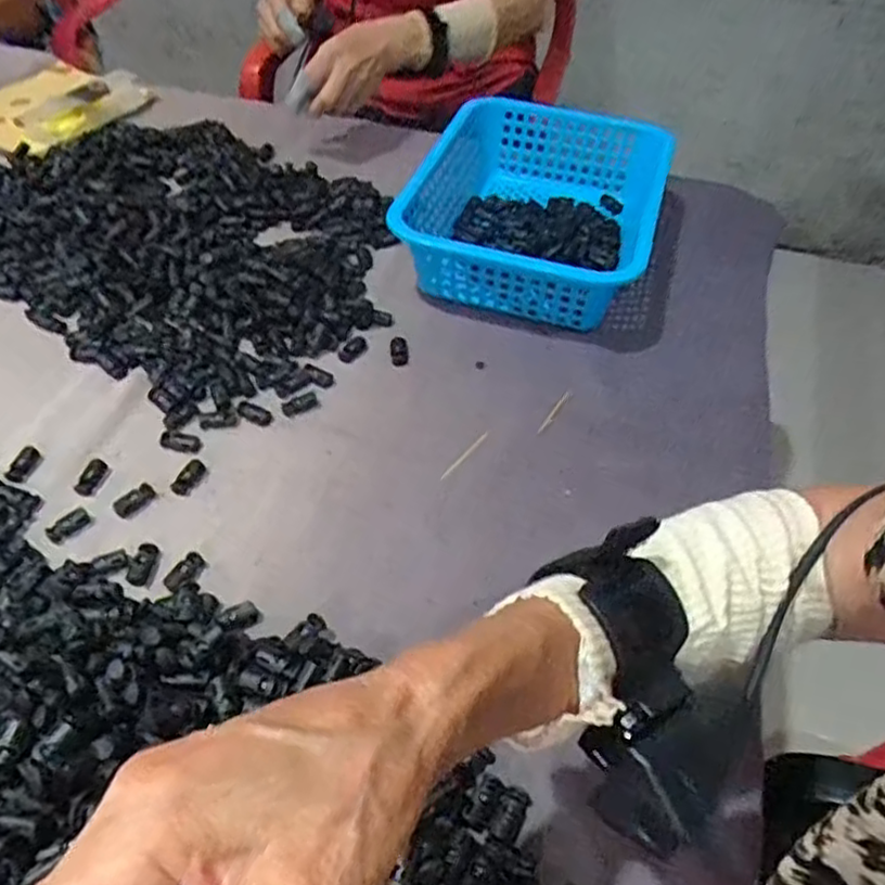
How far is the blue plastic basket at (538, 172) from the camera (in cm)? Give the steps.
Opposite edges: (396, 197), (651, 255)
Actual span ≈ 24.9 cm
Apparent span = √((651 − 396)² + (255 − 197)²) = 262 px
Focal length ≈ 760 px
Distance from the camera = focal length × actual span / apparent span = 760 × 24.9 / 262 = 72.2 cm
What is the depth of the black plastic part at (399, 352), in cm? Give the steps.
Opposite edges: (396, 336), (401, 367)
Actual span ≈ 2.6 cm
Apparent span = √((401 − 396)² + (367 − 336)²) = 31 px
Distance from the camera = focal length × actual span / apparent span = 760 × 2.6 / 31 = 63.7 cm
